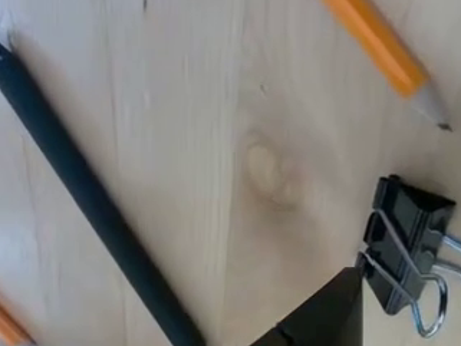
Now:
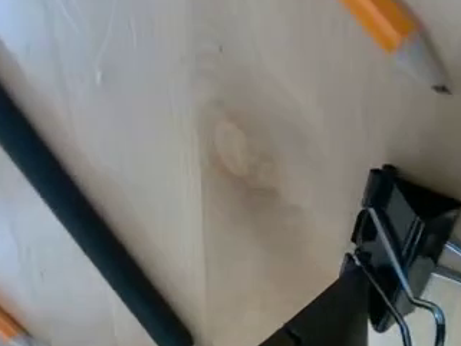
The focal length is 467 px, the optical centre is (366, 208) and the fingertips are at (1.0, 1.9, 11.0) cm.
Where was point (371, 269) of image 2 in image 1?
[380, 262]
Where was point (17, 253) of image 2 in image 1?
[32, 260]
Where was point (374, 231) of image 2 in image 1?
[383, 229]
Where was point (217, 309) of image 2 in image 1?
[232, 312]
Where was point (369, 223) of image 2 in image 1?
[379, 222]
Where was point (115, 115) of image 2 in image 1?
[158, 136]
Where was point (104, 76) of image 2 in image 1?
[152, 103]
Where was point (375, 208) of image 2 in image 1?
[384, 209]
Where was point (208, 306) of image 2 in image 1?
[224, 309]
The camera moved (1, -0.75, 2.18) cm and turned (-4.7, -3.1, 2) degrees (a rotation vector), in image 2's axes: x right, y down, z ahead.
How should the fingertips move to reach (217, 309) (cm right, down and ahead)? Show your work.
In image 1: (232, 312)
Lens distortion: small
Corrected for the turn = (232, 312) rotated by (4.7, 3.1, -2) degrees = (264, 275)
Disparity in x = 264 - 217 = 47 px
Pixels from centre = 264 - 366 = -102 px
Depth = (focal length * move right - pixels from centre * move ahead) / disparity = (467 * 1 - (-102) * 2.18) / 47 = (467 - (-222.36)) / 47 = 689.36 / 47 = 14.7 cm
Right of the camera = (x - centre x) * depth / focal length = (217 - 366) * 14.7 / 467 = -4.7 cm
Down from the camera = (y - centre y) * depth / focal length = (309 - 208) * 14.7 / 467 = 3.2 cm
From the fingertips = (right, down, depth) - fingertips = (-4.7, 3.2, 14.7) - (1.0, 1.9, 11.0) = (-5.7, 1.3, 3.7) cm
Would closing now pinch that exact spot? no
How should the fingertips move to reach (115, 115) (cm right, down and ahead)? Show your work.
In image 1: (158, 136)
Lens distortion: small
Corrected for the turn = (158, 136) rotated by (4.7, 3.1, -2) degrees = (182, 105)
Disparity in x = 182 - 115 = 67 px
Pixels from centre = 182 - 366 = -184 px
Depth = (focal length * move right - pixels from centre * move ahead) / disparity = (467 * 1 - (-184) * 2.18) / 67 = (467 - (-401.12)) / 67 = 868.12 / 67 = 13.0 cm
Right of the camera = (x - centre x) * depth / focal length = (115 - 366) * 13.0 / 467 = -7.0 cm
Down from the camera = (y - centre y) * depth / focal length = (115 - 208) * 13.0 / 467 = -2.6 cm
From the fingertips = (right, down, depth) - fingertips = (-7.0, -2.6, 13.0) - (1.0, 1.9, 11.0) = (-8.0, -4.5, 2.0) cm
Would closing now pinch that exact spot? no
